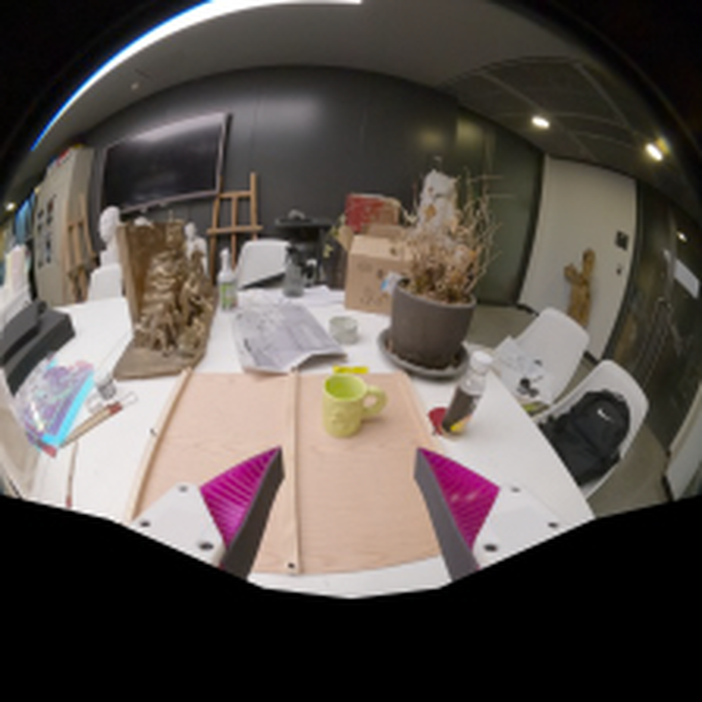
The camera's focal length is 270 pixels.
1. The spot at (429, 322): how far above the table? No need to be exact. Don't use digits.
One hundred fifty-five millimetres.
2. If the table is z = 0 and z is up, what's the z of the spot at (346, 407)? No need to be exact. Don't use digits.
Eighty-five millimetres.
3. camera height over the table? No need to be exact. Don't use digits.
Four hundred six millimetres.
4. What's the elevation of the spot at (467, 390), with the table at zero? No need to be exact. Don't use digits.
One hundred twenty-eight millimetres.
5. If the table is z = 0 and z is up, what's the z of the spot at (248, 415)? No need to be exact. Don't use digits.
Zero millimetres.
